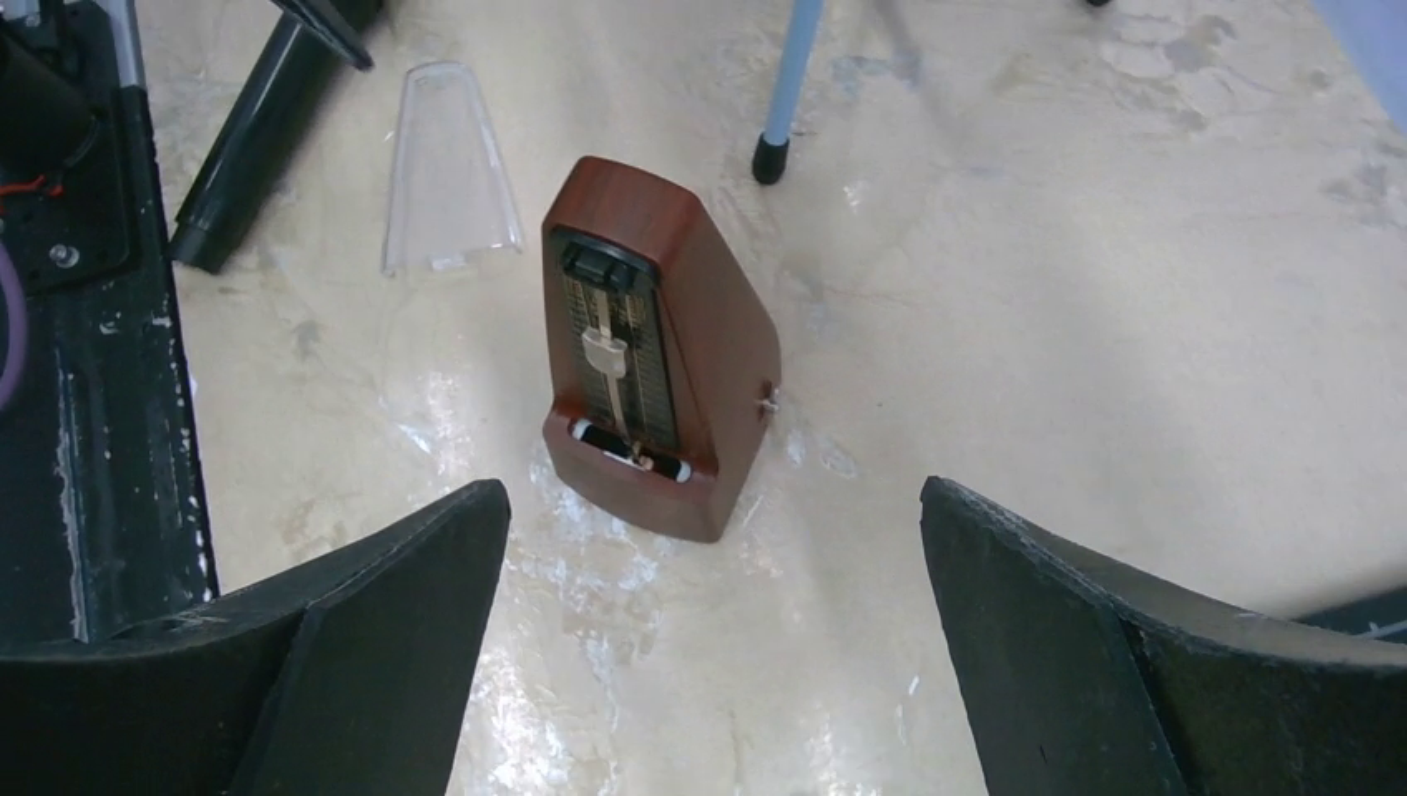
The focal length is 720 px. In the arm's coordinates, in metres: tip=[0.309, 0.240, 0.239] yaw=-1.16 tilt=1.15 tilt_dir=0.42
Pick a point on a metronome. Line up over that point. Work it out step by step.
Metronome: pixel (664, 349)
Spot straight below the gripper: (725, 609)
Gap right in the image: about -0.016 m
Gap up in the image: about 0.068 m
Image right, in the arm's axes = (cos(yaw), sin(yaw)) = (cos(-1.16), sin(-1.16)) = (0.399, -0.917)
Image up, in the arm's axes = (-sin(yaw), cos(yaw)) = (0.917, 0.399)
Move = gap right * image right + gap up * image up = -0.016 * (0.399, -0.917) + 0.068 * (0.917, 0.399) = (0.056, 0.042) m
Target = tip + move = (0.309, 0.240) + (0.056, 0.042) = (0.365, 0.282) m
Distance to move = sqrt(0.056^2 + 0.042^2) = 0.070 m
Lined up already (within 0.02 m)? 0.070 >= 0.02, so no
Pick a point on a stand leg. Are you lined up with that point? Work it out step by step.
Stand leg: pixel (787, 85)
Spot straight below the gripper: (725, 609)
Gap right in the image: about 0.035 m
Gap up in the image: about 0.253 m
Image right, in the arm's axes = (cos(yaw), sin(yaw)) = (cos(-1.16), sin(-1.16)) = (0.399, -0.917)
Image up, in the arm's axes = (-sin(yaw), cos(yaw)) = (0.917, 0.399)
Move = gap right * image right + gap up * image up = 0.035 * (0.399, -0.917) + 0.253 * (0.917, 0.399) = (0.246, 0.069) m
Target = tip + move = (0.309, 0.240) + (0.246, 0.069) = (0.555, 0.309) m
Distance to move = sqrt(0.246^2 + 0.069^2) = 0.255 m
Lined up (within 0.02 m)? 0.255 >= 0.02, so no
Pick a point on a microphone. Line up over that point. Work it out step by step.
Microphone: pixel (267, 135)
Spot straight below the gripper: (725, 609)
Gap right in the image: about -0.264 m
Gap up in the image: about 0.265 m
Image right, in the arm's axes = (cos(yaw), sin(yaw)) = (cos(-1.16), sin(-1.16)) = (0.399, -0.917)
Image up, in the arm's axes = (-sin(yaw), cos(yaw)) = (0.917, 0.399)
Move = gap right * image right + gap up * image up = -0.264 * (0.399, -0.917) + 0.265 * (0.917, 0.399) = (0.138, 0.348) m
Target = tip + move = (0.309, 0.240) + (0.138, 0.348) = (0.447, 0.588) m
Distance to move = sqrt(0.138^2 + 0.348^2) = 0.374 m
Lined up already (within 0.02 m)? 0.374 >= 0.02, so no
